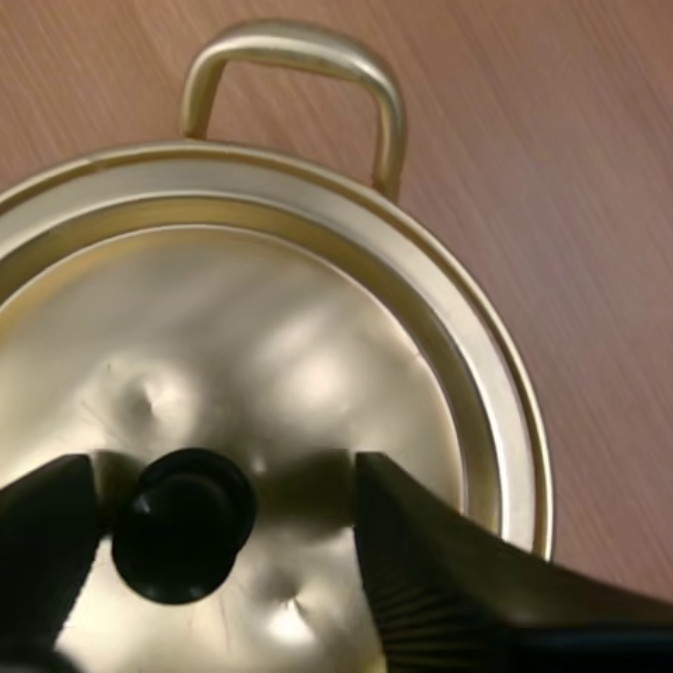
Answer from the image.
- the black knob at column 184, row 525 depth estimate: 4 inches
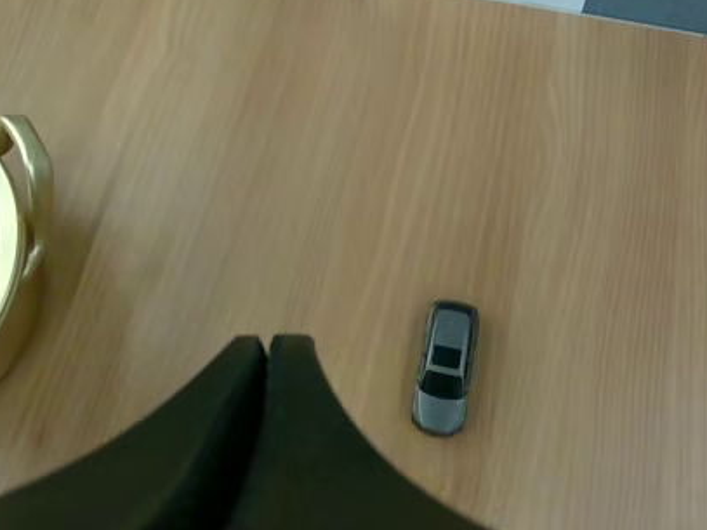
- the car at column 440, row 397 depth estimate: 13 inches
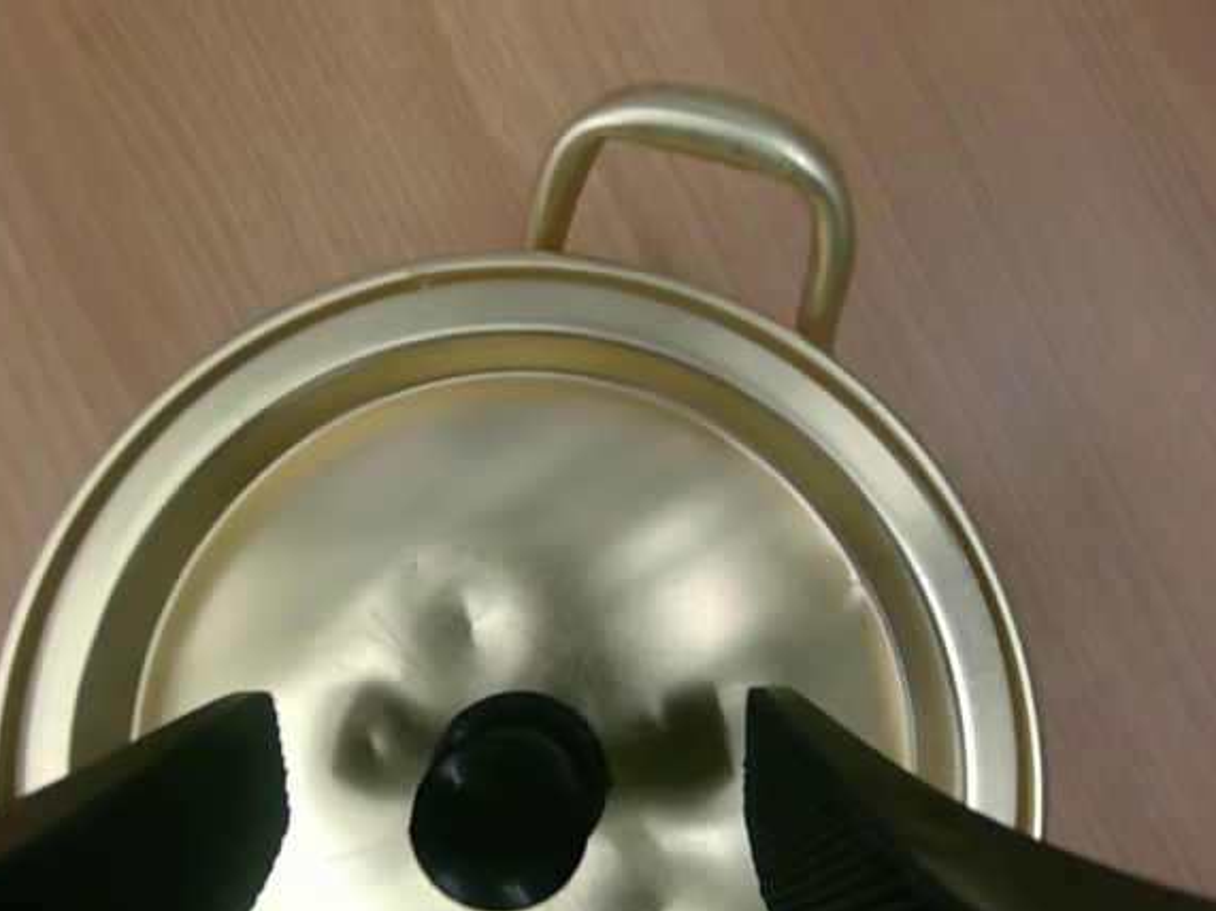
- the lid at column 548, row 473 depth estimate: 6 inches
